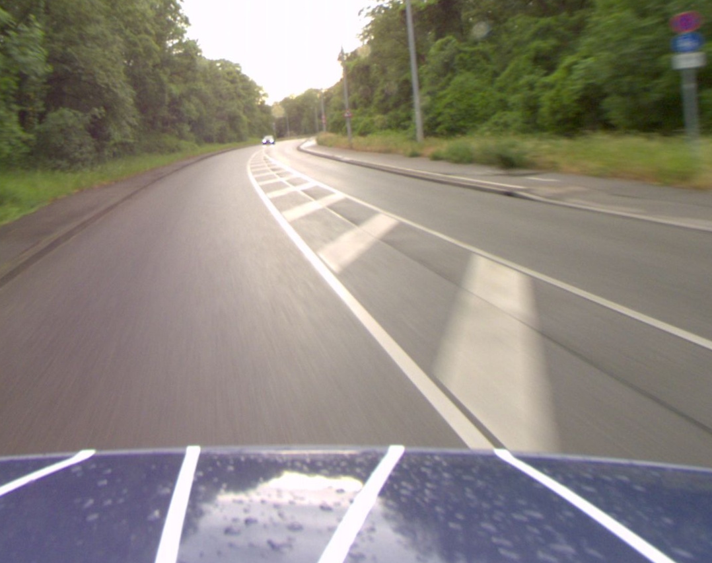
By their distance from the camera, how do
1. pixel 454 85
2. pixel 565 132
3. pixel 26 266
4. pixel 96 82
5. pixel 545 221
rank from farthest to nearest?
pixel 454 85, pixel 565 132, pixel 96 82, pixel 545 221, pixel 26 266

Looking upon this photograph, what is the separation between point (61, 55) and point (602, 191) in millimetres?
18543

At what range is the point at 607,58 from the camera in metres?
19.5

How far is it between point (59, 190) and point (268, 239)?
909 centimetres

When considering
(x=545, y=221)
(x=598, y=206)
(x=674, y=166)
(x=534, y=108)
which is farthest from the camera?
(x=534, y=108)

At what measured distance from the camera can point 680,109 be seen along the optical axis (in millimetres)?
21682

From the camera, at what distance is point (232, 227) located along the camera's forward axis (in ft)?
36.5

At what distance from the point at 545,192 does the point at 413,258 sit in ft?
24.6

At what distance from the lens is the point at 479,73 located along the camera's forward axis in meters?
36.6

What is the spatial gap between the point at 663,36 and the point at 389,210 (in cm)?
1079

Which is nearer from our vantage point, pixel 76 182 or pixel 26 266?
pixel 26 266

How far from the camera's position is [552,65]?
103ft

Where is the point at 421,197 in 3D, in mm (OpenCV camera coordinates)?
(1500, -2152, 15998)

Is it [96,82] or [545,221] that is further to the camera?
[96,82]

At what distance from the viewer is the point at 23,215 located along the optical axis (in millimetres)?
11556

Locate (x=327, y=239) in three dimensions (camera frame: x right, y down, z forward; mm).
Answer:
(-512, -671, 10004)

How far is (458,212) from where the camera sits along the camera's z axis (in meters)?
12.9

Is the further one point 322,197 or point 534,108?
point 534,108

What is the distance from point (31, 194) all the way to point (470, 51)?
30854mm

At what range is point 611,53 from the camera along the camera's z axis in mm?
19490

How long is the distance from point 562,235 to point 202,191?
11.4 meters

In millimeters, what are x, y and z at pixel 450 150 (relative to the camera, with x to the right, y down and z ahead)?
(3595, -5320, 25533)

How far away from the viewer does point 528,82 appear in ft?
95.0
